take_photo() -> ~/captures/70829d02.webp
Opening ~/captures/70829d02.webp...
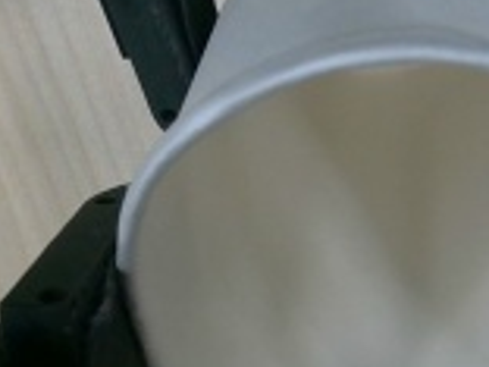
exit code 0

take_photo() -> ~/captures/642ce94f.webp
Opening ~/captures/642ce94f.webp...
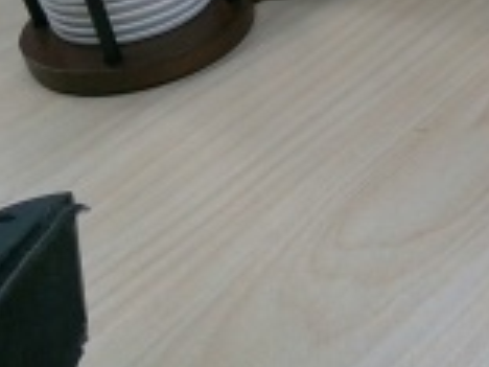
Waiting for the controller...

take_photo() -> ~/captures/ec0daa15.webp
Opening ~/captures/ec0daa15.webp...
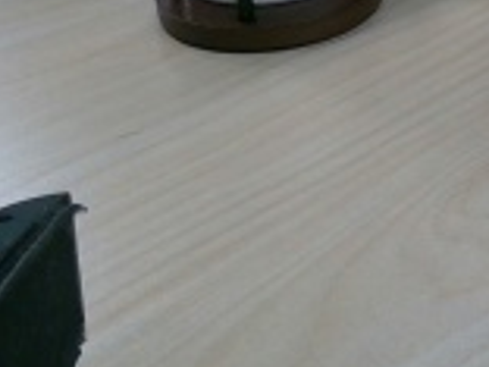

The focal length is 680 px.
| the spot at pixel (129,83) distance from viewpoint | 0.276 metres |
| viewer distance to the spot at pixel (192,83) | 0.268 metres |
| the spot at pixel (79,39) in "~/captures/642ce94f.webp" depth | 0.293 metres |
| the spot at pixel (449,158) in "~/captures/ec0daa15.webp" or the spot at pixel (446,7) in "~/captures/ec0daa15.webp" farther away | The spot at pixel (446,7) in "~/captures/ec0daa15.webp" |
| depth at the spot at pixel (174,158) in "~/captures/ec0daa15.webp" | 0.229 metres |
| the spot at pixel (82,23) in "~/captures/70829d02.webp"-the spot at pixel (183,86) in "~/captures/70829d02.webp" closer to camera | The spot at pixel (183,86) in "~/captures/70829d02.webp" |
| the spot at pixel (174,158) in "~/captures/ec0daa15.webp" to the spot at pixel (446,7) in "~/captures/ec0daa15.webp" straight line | 0.151 metres |
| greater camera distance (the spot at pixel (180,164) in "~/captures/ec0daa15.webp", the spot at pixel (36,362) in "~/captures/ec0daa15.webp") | The spot at pixel (180,164) in "~/captures/ec0daa15.webp" |
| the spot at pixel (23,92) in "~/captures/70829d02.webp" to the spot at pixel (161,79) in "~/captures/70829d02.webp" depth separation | 0.113 metres |
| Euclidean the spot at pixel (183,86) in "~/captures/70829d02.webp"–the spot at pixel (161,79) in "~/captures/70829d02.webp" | 0.004 metres |
